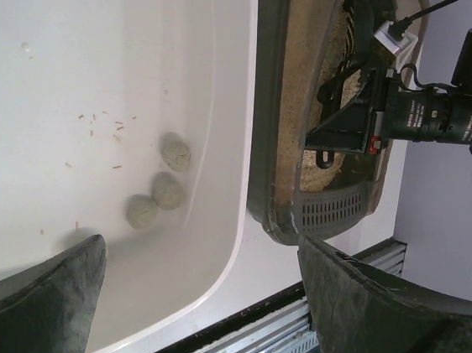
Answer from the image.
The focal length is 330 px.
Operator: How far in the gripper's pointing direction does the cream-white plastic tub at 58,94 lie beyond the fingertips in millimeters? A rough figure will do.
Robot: 167
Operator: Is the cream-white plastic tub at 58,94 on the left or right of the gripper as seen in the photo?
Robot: left
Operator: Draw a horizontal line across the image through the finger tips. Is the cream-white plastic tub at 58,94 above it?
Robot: yes
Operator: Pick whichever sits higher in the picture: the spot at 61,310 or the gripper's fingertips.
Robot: the gripper's fingertips
